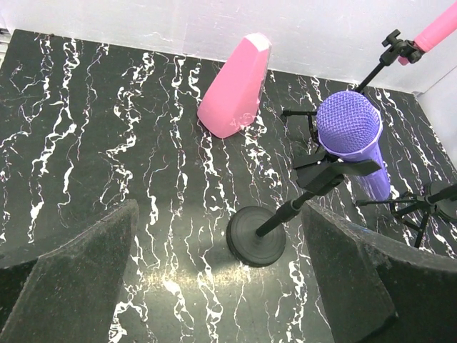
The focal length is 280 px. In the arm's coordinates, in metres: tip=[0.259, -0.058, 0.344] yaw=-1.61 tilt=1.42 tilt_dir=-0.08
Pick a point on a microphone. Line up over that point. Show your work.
Microphone: at (350, 123)
Where the gripper would land: (159, 293)
Gap right in the picture ≈ 0.095 m
Gap up in the picture ≈ 0.076 m
Picture right, in the arm's axes = (cos(yaw), sin(yaw)) = (cos(-1.61), sin(-1.61)) = (-0.039, -0.999)
Picture up, in the arm's axes = (-sin(yaw), cos(yaw)) = (0.999, -0.039)
Move = gap right × picture right + gap up × picture up = 0.095 × (-0.039, -0.999) + 0.076 × (0.999, -0.039) = (0.072, -0.098) m
New position = tip + move = (0.259, -0.058) + (0.072, -0.098) = (0.331, -0.156) m
Distance to move = √(0.072² + (-0.098)²) = 0.122 m
Lined up already (within 0.02 m)? 0.122 ≥ 0.02, so no
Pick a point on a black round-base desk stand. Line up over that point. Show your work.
Black round-base desk stand: at (255, 232)
Where the gripper would land: (159, 293)
Gap right in the picture ≈ 0.153 m
Gap up in the picture ≈ 0.104 m
Picture right, in the arm's axes = (cos(yaw), sin(yaw)) = (cos(-1.61), sin(-1.61)) = (-0.039, -0.999)
Picture up, in the arm's axes = (-sin(yaw), cos(yaw)) = (0.999, -0.039)
Move = gap right × picture right + gap up × picture up = 0.153 × (-0.039, -0.999) + 0.104 × (0.999, -0.039) = (0.098, -0.157) m
New position = tip + move = (0.259, -0.058) + (0.098, -0.157) = (0.357, -0.215) m
Distance to move = √(0.098² + (-0.157)²) = 0.185 m
Lined up already (within 0.02 m)? 0.185 ≥ 0.02, so no
